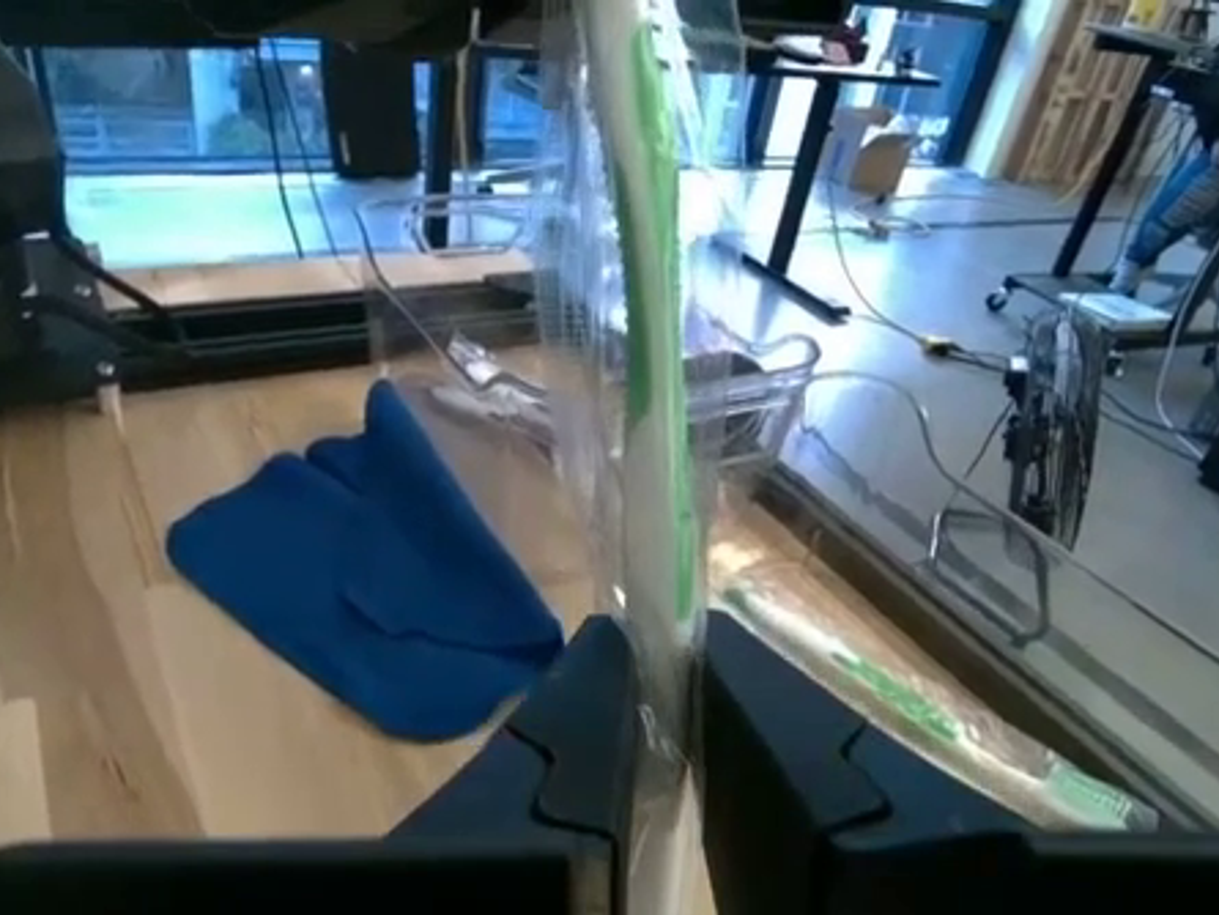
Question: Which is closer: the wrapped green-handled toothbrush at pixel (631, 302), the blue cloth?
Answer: The nearer one is the wrapped green-handled toothbrush.

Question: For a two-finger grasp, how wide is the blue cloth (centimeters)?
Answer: That'd be about 11.3 cm.

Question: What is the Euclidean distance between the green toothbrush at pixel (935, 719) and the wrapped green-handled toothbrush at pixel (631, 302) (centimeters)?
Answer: 33.7 cm or so.

